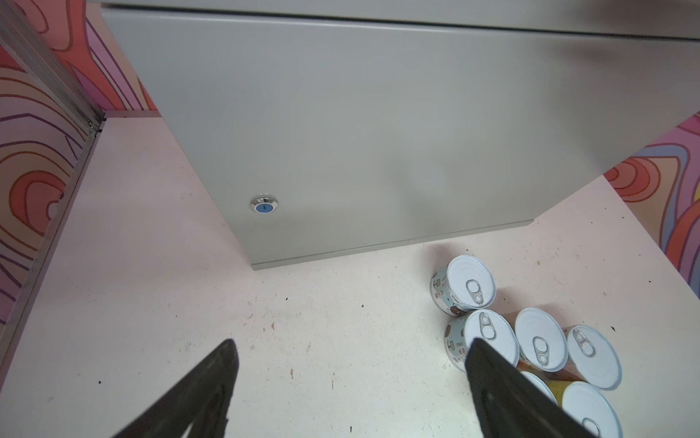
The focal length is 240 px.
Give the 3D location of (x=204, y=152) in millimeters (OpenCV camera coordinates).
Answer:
(-107, -42, 176)

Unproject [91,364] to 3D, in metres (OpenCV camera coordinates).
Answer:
(-0.325, 0.174, 0.304)

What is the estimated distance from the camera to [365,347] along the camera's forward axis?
1.167 ft

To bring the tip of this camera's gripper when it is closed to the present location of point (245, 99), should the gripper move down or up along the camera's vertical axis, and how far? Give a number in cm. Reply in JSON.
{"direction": "up", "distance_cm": 11.7}

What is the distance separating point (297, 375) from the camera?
1.078 ft

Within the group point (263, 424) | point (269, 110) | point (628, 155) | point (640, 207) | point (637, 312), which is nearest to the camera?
point (269, 110)

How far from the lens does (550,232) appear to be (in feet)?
1.65

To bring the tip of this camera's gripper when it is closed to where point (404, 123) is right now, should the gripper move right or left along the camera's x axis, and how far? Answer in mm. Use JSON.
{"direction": "right", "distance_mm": 42}

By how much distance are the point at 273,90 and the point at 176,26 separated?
1.97 inches

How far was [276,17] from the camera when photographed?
0.391 feet

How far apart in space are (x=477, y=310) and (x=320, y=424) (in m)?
0.25

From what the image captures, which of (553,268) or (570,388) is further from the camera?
(553,268)

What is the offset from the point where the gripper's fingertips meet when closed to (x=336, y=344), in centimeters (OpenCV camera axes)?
(-2.3, 12.3, 25.8)

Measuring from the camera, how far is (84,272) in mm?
349

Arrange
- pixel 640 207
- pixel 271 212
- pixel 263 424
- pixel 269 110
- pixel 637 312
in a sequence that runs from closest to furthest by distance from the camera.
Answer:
pixel 269 110 < pixel 271 212 < pixel 263 424 < pixel 637 312 < pixel 640 207

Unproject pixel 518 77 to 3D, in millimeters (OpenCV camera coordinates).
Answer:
(122, -94, 179)

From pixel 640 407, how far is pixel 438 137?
0.52m

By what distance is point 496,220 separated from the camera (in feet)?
1.45

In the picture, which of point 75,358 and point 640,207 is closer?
point 75,358

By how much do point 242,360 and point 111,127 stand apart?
48.9cm

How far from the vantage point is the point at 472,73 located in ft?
0.55

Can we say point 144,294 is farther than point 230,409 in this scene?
Yes

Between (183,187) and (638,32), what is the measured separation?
0.57m

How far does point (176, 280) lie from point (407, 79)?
39.8cm

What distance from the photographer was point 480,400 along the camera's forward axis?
3.36 inches

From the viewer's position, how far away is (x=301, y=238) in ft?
1.07

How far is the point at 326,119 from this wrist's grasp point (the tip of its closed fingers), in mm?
141
